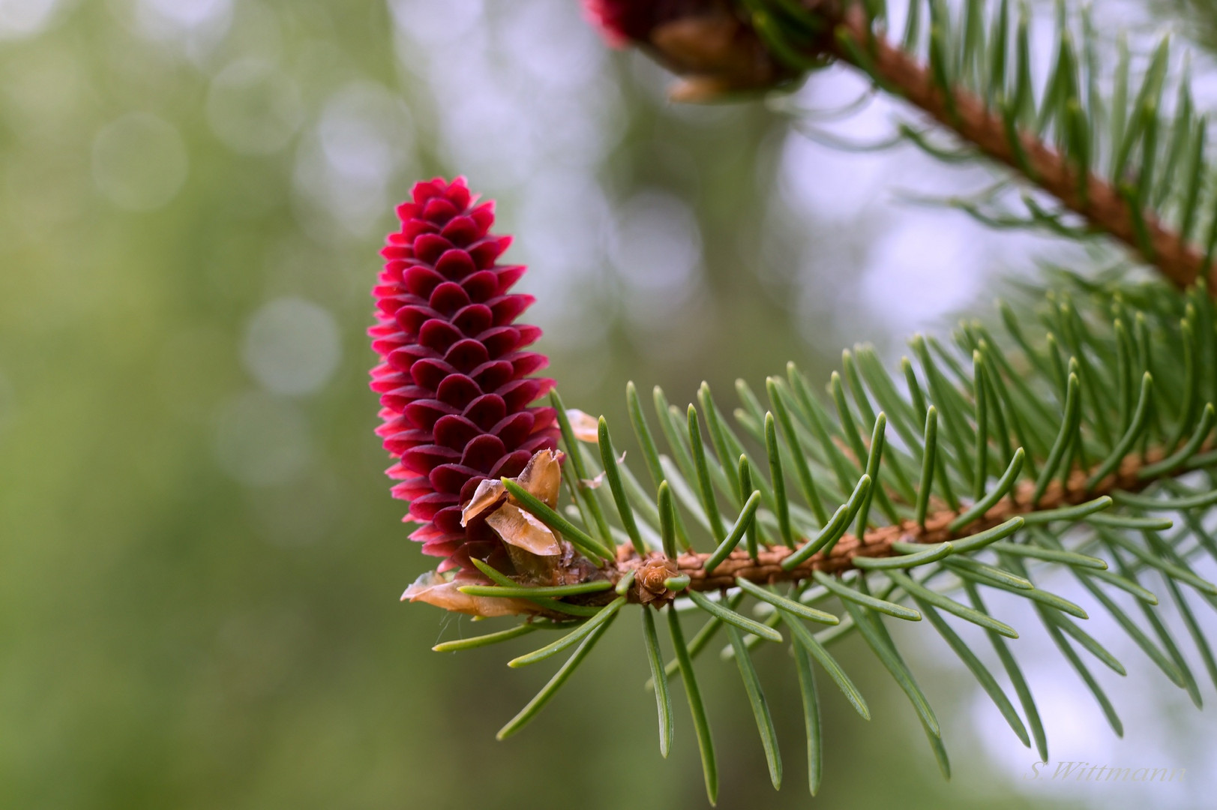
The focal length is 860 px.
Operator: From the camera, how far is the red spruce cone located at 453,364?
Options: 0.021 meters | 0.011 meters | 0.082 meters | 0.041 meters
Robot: 0.082 meters
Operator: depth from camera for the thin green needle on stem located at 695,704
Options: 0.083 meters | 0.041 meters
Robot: 0.083 meters
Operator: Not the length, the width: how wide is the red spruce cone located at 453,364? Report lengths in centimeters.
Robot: 1.7 centimeters.
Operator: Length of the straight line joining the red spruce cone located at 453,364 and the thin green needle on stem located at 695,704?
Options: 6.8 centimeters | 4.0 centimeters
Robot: 4.0 centimeters
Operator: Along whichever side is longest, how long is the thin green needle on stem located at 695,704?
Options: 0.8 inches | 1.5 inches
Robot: 0.8 inches
